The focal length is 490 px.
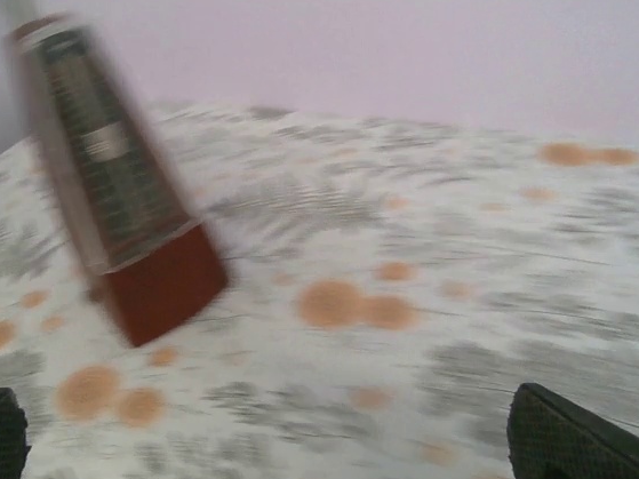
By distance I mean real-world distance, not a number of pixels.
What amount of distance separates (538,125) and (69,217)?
1.380 ft

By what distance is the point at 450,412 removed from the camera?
28.2 cm

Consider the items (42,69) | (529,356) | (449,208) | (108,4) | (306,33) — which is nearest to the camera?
(42,69)

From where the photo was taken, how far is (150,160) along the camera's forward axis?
0.298m

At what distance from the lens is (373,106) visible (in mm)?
536

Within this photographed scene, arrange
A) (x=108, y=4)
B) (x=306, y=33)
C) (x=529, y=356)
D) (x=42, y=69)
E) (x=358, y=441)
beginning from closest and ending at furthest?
(x=42, y=69) < (x=358, y=441) < (x=529, y=356) < (x=306, y=33) < (x=108, y=4)

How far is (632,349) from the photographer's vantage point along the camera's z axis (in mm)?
307

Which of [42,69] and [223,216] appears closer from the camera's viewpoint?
[42,69]

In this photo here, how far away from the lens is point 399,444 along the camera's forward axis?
270mm

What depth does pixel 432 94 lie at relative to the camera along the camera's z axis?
1.656ft

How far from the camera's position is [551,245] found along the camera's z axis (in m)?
0.377

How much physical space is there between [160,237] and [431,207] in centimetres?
22.6

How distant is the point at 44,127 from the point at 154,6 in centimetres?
36.1

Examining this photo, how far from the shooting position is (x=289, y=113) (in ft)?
1.870

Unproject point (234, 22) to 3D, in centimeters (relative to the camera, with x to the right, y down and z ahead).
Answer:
(-9.3, -23.7, 52.8)

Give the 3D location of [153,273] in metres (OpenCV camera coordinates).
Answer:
(-0.109, 0.022, 0.312)

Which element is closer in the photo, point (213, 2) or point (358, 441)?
point (358, 441)

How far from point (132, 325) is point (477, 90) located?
37.8 centimetres

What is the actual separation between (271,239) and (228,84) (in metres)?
0.269

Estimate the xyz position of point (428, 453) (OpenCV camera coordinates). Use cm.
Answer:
(5.7, 11.3, 26.6)

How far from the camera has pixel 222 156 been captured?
51.3 cm

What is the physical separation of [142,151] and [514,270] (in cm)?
26.5

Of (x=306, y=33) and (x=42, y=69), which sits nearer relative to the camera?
(x=42, y=69)
